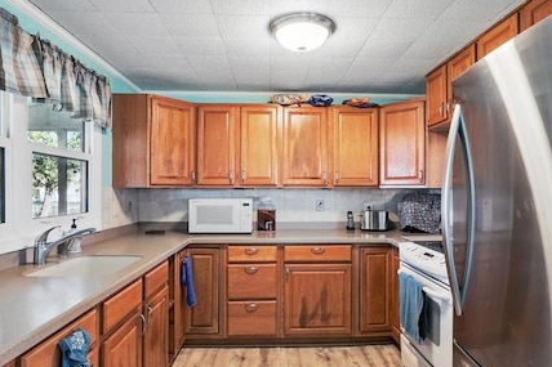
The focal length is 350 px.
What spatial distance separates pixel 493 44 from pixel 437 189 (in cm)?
150

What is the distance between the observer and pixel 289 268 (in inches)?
113

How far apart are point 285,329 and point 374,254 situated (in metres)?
0.96

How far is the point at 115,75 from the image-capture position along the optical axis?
2974 millimetres

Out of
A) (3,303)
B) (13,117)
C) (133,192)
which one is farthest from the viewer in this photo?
(133,192)

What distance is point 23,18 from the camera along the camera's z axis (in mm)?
1919

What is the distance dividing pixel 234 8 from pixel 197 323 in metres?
2.32

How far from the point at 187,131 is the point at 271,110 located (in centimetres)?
78

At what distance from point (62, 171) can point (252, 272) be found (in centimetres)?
156

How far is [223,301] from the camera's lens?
112 inches

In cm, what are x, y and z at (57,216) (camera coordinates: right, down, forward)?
(-139, 22, 224)

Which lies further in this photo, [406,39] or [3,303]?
[406,39]

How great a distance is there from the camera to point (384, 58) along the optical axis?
2658 millimetres

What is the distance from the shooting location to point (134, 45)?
2.46 meters

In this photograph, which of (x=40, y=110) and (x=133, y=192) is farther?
(x=133, y=192)

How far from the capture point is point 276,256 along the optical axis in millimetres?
2880

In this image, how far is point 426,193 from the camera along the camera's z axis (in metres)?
3.35

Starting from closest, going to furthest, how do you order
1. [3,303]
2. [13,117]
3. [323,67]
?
1. [3,303]
2. [13,117]
3. [323,67]

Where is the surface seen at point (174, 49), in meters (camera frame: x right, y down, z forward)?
(-0.71, -0.94, 2.51)

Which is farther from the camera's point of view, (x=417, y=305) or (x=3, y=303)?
(x=417, y=305)

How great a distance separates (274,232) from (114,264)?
1.53m

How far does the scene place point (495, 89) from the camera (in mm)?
1059

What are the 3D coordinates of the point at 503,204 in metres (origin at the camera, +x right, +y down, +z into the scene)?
(0.67, 0.06, 1.02)
